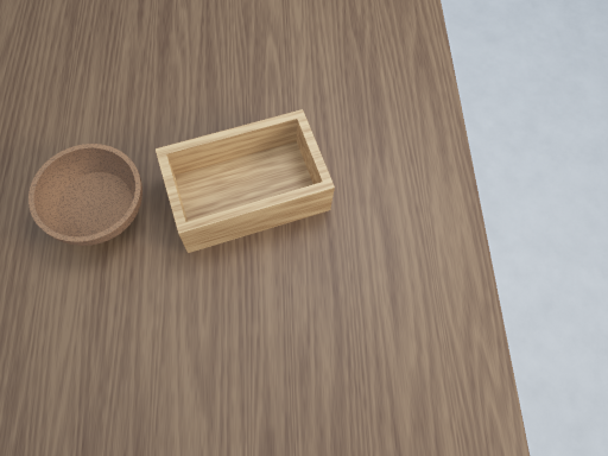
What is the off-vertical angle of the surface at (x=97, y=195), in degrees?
90
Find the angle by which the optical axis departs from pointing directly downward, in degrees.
23
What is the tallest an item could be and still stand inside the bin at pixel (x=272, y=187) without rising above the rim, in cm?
3
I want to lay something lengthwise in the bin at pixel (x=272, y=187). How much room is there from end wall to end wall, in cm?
10
